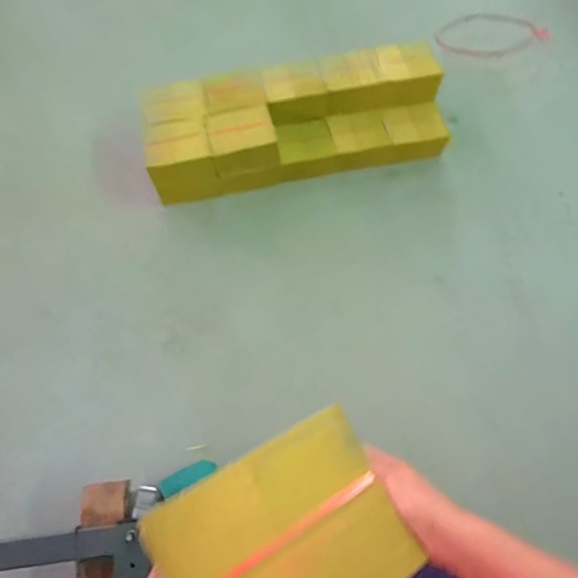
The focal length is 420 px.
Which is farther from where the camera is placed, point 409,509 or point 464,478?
point 464,478

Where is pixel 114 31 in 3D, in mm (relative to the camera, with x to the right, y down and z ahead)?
(-778, -1147, 1869)

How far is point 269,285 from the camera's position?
4.851ft

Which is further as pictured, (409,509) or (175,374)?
(175,374)

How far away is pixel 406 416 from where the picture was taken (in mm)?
1391

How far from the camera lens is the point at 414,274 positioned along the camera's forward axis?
1492 mm

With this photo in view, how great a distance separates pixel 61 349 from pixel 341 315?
0.921m

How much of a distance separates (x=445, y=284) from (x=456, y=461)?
58.4cm

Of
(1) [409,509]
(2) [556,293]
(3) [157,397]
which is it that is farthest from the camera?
(2) [556,293]

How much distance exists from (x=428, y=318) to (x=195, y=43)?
1.636m

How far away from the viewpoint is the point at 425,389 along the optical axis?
140.4 centimetres

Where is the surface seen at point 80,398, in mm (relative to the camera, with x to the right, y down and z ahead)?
(-623, 328, 1254)

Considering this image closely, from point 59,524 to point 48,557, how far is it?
252 mm

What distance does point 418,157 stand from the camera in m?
1.484

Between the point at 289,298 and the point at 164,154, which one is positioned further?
the point at 289,298

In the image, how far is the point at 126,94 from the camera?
186.8 centimetres

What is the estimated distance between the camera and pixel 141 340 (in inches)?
51.33

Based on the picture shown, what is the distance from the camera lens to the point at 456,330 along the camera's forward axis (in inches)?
56.64

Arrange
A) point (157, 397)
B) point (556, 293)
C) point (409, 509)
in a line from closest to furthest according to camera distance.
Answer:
point (409, 509) < point (157, 397) < point (556, 293)

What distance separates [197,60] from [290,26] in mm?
484

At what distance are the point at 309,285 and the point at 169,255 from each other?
19.53 inches

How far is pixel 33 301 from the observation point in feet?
4.349

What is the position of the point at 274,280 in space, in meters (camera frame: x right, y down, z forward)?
(-0.050, -0.032, 1.485)
